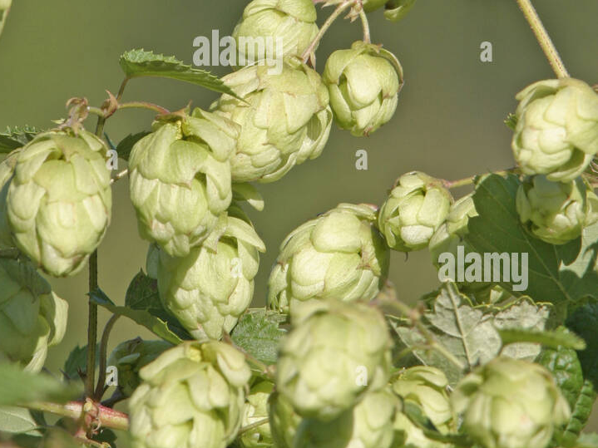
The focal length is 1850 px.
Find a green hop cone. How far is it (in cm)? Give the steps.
Location: (182, 179)
Edge pixels: (167, 253), (198, 108)
Apparent span = √((198 − 167)² + (253 − 108)²) = 148 px
Physical span ≈ 3.2 cm
Depth = focal length × physical span ÷ apparent span = 1850 × 3.2 ÷ 148 = 40.0 cm
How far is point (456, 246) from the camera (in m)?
0.42
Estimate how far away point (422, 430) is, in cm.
36.3
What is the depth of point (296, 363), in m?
0.33
